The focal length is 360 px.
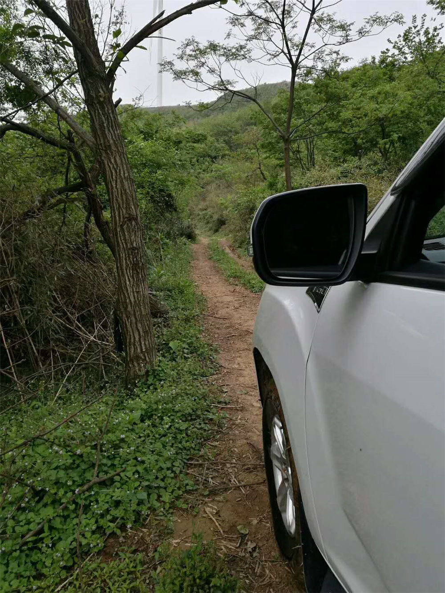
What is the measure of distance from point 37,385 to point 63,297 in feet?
4.79

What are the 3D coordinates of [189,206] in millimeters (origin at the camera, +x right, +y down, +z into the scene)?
(-2888, -7936, 32156)

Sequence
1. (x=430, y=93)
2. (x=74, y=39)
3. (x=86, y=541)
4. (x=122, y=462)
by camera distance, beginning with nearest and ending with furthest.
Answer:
(x=86, y=541) < (x=122, y=462) < (x=74, y=39) < (x=430, y=93)

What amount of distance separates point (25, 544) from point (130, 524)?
0.66m

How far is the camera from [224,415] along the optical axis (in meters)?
3.99

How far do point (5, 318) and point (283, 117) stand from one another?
14.6 meters

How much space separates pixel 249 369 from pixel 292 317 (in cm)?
370

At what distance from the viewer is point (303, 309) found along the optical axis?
1.69m

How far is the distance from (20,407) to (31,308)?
1.47 m

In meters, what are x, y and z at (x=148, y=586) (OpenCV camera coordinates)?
(-0.43, 1.69, 2.13)

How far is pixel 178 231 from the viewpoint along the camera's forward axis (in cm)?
1972

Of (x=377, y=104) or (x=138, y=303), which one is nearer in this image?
(x=138, y=303)

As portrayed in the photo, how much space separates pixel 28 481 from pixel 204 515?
132 centimetres

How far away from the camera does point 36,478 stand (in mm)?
2695

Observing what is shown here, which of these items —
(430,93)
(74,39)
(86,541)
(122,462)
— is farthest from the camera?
(430,93)

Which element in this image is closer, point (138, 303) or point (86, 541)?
point (86, 541)

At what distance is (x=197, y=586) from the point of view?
202 cm

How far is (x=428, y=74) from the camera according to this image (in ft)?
46.5

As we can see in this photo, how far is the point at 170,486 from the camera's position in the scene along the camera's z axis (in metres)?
2.87

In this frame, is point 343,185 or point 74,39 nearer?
point 343,185

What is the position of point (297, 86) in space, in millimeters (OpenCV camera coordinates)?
(3007, -8456, 14695)

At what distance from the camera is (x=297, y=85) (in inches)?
575

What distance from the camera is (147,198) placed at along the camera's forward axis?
46.8 ft
